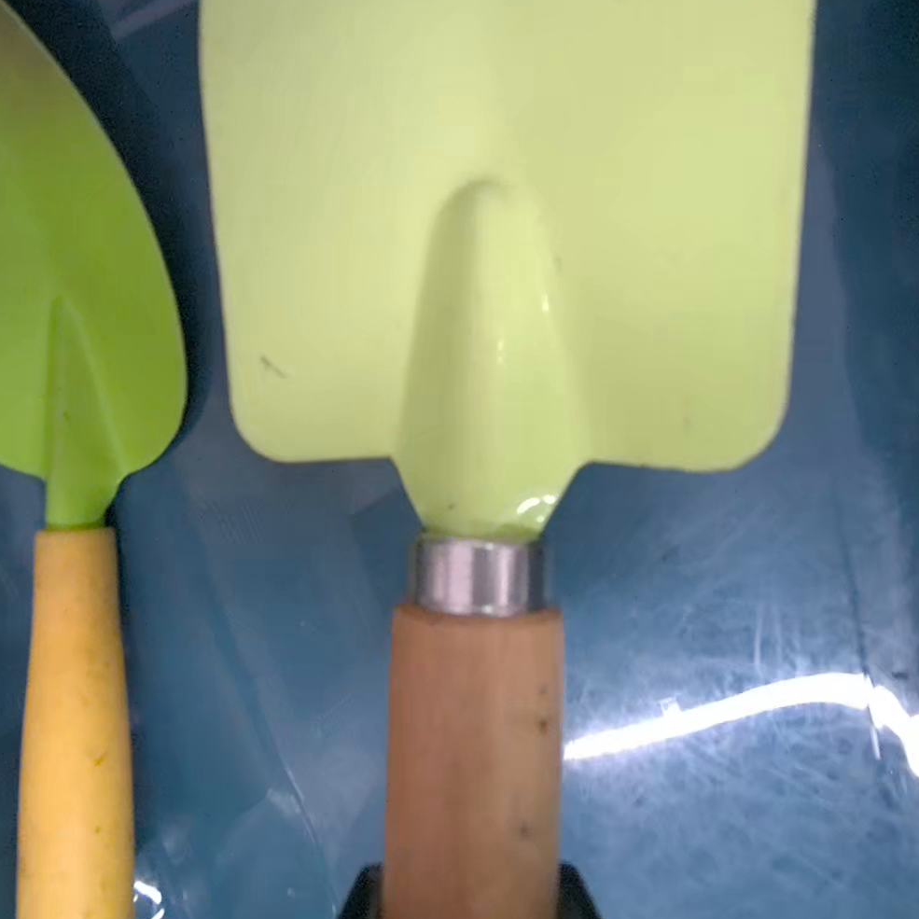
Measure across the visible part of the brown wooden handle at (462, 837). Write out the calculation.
Actual size ≈ 2.1 cm
Opposite edges: (385, 835), (558, 840)
Size in the image = √((558 − 385)² + (840 − 835)²) = 173 px
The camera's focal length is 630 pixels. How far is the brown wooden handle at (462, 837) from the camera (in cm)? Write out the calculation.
Depth = focal length × actual size / size in the image = 630 × 2.1 / 173 = 7.6 cm
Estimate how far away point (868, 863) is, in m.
0.142
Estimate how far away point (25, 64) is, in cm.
12.4
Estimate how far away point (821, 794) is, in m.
0.141
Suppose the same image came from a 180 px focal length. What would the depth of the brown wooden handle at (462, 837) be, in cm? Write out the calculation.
Depth = focal length × actual size / size in the image = 180 × 2.1 / 173 = 2.2 cm
